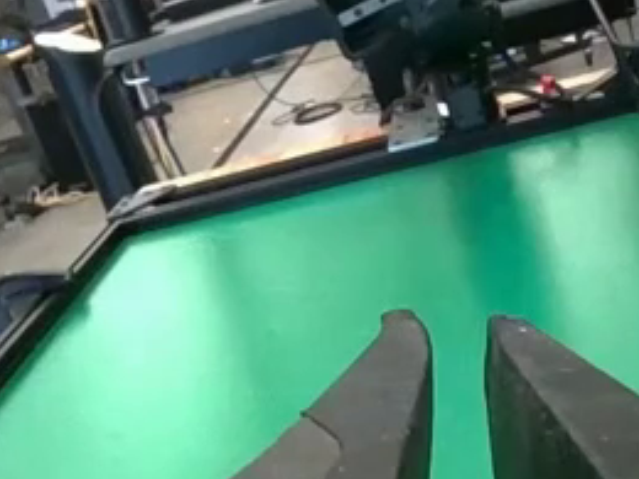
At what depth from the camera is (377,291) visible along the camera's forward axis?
56.4cm

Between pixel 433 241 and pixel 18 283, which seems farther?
pixel 18 283

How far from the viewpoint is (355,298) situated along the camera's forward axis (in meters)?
0.564

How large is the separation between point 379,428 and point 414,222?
592mm

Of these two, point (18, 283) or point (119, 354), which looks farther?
point (18, 283)

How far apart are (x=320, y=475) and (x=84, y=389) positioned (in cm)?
53.4

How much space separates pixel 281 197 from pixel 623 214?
1.242 feet

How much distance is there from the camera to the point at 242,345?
1.822ft

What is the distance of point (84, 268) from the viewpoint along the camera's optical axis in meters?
0.770

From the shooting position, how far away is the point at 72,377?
0.589 metres

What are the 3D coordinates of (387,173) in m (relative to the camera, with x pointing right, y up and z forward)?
(0.069, 0.067, 0.798)

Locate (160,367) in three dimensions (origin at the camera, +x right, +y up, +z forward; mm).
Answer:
(-108, -87, 562)

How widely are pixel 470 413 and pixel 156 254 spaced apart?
463mm

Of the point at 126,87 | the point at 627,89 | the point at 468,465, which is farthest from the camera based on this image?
the point at 126,87

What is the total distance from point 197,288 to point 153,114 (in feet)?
2.417

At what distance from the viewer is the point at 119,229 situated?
85.7 centimetres

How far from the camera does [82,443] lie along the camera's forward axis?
49.7cm

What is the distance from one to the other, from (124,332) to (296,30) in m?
0.681

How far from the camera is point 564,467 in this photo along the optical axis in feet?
0.240

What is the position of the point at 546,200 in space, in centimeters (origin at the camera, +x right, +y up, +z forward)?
(17.8, 3.1, 61.1)

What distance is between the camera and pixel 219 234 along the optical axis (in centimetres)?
77.9

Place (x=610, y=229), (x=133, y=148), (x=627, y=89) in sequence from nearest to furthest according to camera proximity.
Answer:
(x=610, y=229) → (x=627, y=89) → (x=133, y=148)

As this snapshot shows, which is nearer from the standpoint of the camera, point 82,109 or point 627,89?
point 627,89
